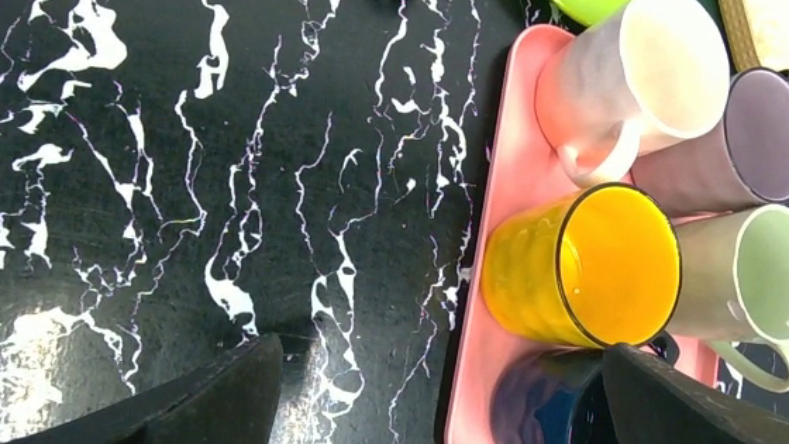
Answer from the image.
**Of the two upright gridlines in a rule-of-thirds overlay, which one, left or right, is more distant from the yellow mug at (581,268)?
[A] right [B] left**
B

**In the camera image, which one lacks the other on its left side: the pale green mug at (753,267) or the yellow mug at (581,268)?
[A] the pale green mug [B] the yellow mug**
B

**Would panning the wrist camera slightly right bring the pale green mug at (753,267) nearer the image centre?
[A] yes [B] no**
A

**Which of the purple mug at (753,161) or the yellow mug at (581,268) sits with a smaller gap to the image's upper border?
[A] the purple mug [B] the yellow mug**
A

